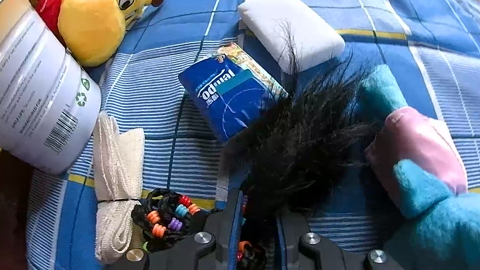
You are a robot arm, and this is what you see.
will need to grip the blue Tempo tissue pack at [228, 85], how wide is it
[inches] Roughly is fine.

The blue Tempo tissue pack at [228, 85] is approximately 2 in in width.

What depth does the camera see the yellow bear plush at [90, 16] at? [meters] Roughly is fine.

Seen from the camera, the yellow bear plush at [90, 16] lies at a depth of 0.15 m.

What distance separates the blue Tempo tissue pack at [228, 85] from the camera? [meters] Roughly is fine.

From where the picture was taken, the blue Tempo tissue pack at [228, 85] is about 0.14 m away.

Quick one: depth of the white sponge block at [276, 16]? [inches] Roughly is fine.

The distance from the camera to the white sponge block at [276, 16] is 7 in.

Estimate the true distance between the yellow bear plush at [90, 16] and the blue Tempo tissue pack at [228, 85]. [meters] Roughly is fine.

The real-world distance between the yellow bear plush at [90, 16] and the blue Tempo tissue pack at [228, 85] is approximately 0.17 m.

